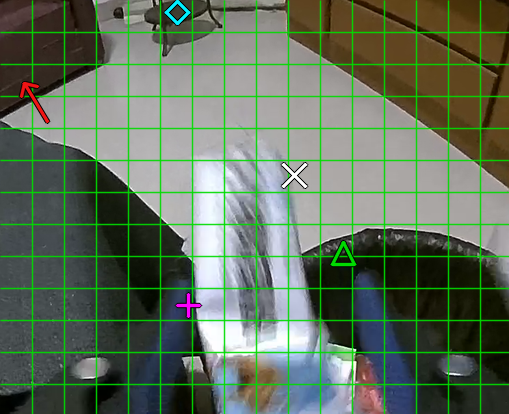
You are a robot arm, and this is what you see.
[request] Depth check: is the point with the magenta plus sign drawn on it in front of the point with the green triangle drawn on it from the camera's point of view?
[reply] Yes.
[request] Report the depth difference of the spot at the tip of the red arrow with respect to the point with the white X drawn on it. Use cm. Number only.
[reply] 34.0
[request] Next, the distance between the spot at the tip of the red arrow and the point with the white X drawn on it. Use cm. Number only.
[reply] 112.2
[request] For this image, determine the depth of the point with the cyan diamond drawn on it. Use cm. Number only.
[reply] 164.6
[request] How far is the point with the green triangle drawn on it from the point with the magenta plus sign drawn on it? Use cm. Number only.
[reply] 21.0
